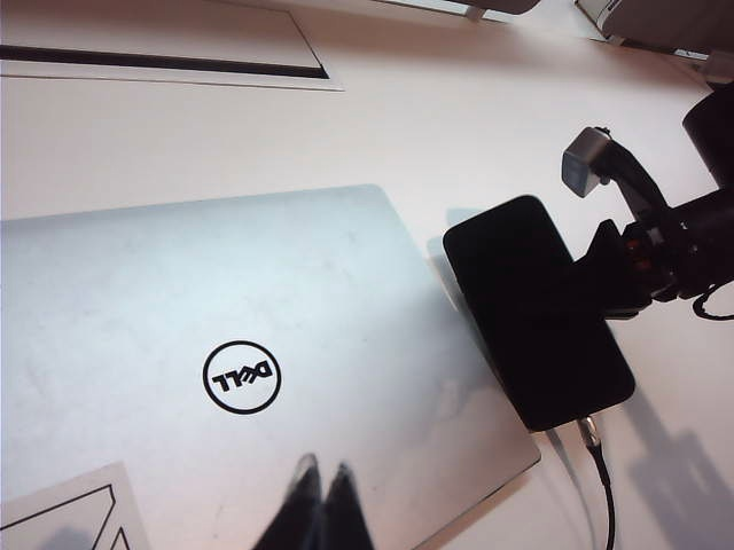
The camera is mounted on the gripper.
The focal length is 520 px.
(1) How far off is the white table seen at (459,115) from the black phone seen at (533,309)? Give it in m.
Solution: 0.284m
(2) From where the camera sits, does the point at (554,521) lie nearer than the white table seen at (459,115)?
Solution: yes
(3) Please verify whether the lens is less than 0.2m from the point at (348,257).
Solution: no
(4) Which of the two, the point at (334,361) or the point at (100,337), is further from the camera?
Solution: the point at (334,361)
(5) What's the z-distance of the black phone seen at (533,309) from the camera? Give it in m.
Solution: 0.359m
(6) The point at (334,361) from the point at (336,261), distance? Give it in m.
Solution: 0.072m
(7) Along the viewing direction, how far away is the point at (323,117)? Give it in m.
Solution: 0.453m
